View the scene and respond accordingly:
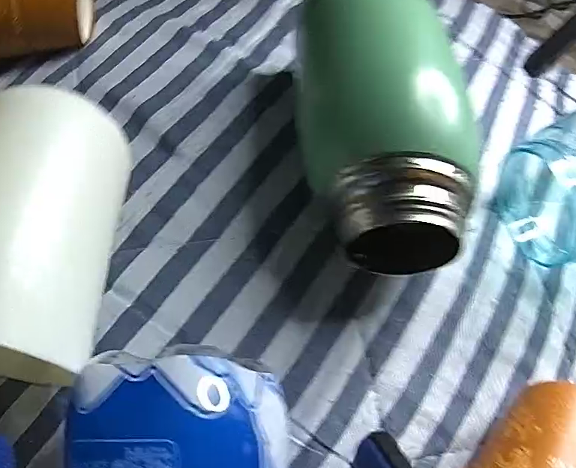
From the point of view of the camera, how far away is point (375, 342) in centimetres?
18.4

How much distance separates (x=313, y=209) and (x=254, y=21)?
0.139 metres

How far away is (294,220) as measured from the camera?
0.205 meters

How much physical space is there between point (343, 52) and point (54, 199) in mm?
122

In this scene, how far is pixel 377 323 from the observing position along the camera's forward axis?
0.615 ft

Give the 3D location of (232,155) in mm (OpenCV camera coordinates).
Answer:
(-25, -37, 217)

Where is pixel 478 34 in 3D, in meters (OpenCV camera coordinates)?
(0.145, -0.147, 0.298)

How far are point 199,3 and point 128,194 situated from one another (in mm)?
155

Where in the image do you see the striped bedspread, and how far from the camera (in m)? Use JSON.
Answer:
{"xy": [240, 12], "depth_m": 0.272}

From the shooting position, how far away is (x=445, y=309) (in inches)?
7.65

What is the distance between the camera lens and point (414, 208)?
0.498 feet

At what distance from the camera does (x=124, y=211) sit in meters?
0.196

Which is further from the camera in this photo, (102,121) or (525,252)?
(525,252)

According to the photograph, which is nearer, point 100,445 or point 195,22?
point 100,445

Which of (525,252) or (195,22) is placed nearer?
(525,252)

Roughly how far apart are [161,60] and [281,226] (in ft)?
0.400

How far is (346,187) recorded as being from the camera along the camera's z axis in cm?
16.4

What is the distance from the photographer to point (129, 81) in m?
0.232
